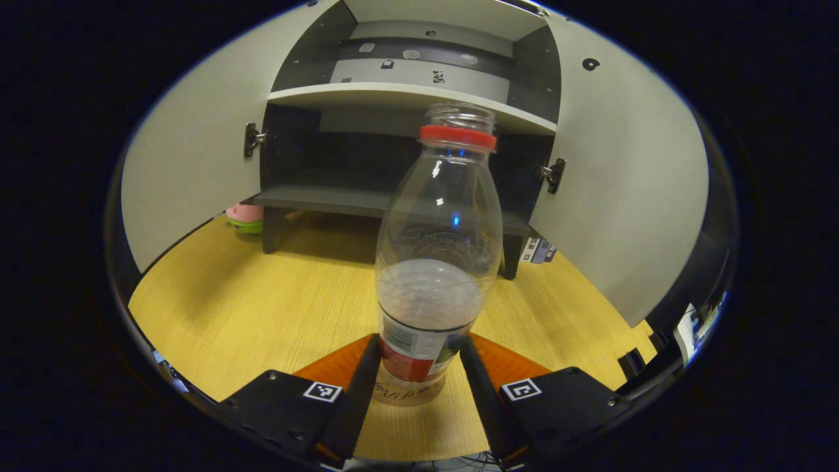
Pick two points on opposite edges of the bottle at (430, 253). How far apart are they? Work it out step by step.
Physical size ≈ 5.2 cm
Endpoints: (377, 249), (499, 260)
Size in pixels = √((499 − 377)² + (260 − 249)²) = 122 px
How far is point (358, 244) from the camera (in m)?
0.40
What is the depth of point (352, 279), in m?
0.31
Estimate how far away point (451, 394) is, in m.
0.17
